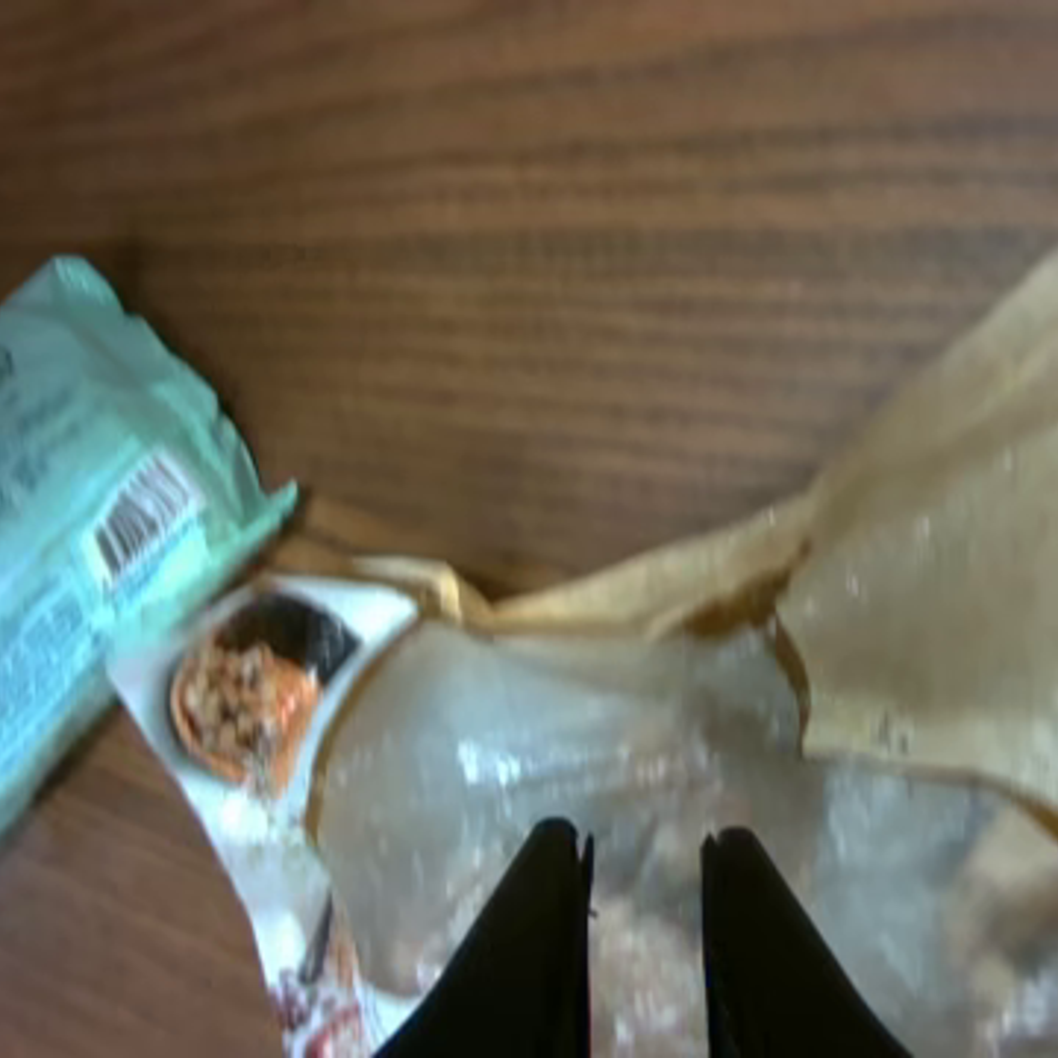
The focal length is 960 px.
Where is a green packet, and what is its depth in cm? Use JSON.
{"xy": [57, 515], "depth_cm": 19.5}
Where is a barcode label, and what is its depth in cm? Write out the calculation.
Position in the image: (157, 501)
Edge pixels: (92, 563), (181, 473)
Apparent size = sqrt((181 - 92)^2 + (563 - 473)^2) = 127 px
Actual size: about 2.7 cm
Depth = focal length * actual size / apparent size = 960 * 2.7 / 127 = 20.4 cm
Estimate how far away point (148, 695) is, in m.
0.181
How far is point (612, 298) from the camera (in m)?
0.187
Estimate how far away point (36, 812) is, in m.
0.224
